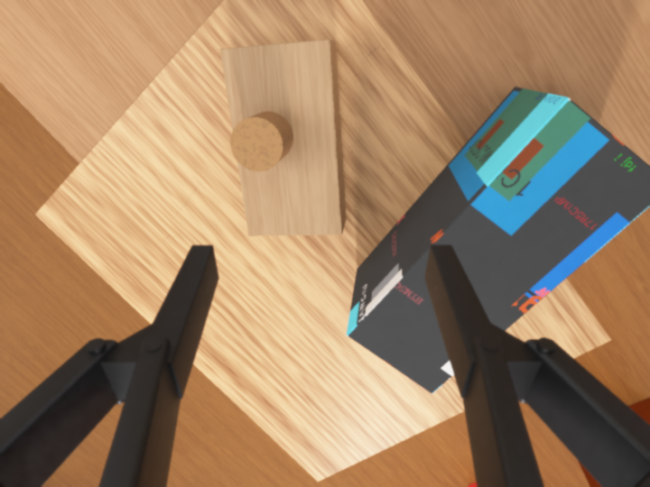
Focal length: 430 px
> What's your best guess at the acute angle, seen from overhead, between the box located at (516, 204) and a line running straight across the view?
Approximately 55°.
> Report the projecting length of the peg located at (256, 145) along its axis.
Approximately 3.2 cm.
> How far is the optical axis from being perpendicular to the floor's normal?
Approximately 66°.
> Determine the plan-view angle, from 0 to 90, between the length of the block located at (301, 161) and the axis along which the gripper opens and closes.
Approximately 86°.
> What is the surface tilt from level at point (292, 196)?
Approximately 0°.
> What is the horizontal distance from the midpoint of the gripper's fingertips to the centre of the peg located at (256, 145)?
Approximately 6.3 cm.
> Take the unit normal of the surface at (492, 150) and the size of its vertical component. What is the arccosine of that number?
Approximately 90°.
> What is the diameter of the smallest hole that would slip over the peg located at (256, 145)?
Approximately 3.4 cm.
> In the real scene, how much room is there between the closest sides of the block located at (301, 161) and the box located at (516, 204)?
Approximately 3.4 cm.
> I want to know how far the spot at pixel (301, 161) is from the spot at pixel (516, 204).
Approximately 14.4 cm.
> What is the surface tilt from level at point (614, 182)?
Approximately 0°.
